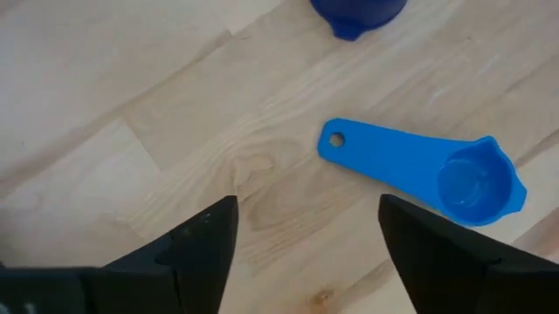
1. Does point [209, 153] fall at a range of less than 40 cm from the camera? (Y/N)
Y
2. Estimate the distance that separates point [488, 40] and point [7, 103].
34.0 cm
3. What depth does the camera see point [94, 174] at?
19.1 cm
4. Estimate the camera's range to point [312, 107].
20.1 cm
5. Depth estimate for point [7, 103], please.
18.5 cm
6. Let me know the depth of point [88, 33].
18.8 cm
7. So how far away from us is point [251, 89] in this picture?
19.7 cm
